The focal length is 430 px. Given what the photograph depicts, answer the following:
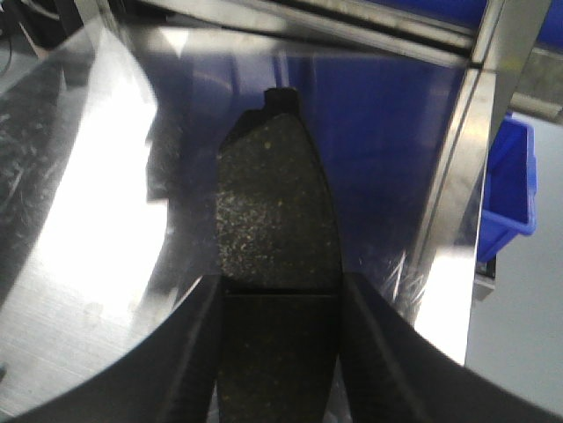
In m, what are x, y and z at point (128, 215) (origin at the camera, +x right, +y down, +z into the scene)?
(-0.153, 0.018, 0.440)

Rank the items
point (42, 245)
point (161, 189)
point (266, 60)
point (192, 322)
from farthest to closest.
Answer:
point (266, 60) > point (161, 189) > point (42, 245) > point (192, 322)

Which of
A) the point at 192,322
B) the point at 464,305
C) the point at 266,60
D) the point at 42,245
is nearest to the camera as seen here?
the point at 192,322

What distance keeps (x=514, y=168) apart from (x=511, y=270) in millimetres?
301

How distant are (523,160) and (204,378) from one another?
121.1cm

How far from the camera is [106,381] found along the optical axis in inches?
2.76

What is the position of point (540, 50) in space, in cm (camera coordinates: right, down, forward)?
(33.3, -18.8, 56.8)

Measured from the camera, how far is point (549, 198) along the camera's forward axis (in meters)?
1.415

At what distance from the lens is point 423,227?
0.423m

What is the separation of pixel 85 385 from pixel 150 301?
32.4cm

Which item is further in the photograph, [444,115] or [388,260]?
[444,115]

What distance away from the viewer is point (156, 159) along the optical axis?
1.614ft

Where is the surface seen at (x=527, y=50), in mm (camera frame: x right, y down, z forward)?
(299, -178, 537)

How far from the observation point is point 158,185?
466 mm

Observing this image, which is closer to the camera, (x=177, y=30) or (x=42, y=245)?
(x=42, y=245)

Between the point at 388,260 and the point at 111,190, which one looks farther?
the point at 111,190

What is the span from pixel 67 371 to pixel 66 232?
14.1 centimetres

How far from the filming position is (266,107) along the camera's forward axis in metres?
0.128

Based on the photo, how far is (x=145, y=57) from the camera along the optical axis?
0.636 metres

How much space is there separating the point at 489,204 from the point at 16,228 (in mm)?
1044

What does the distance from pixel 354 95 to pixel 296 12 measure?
18.2cm

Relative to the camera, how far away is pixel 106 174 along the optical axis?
480 millimetres

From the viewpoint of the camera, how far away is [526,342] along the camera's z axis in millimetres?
1119
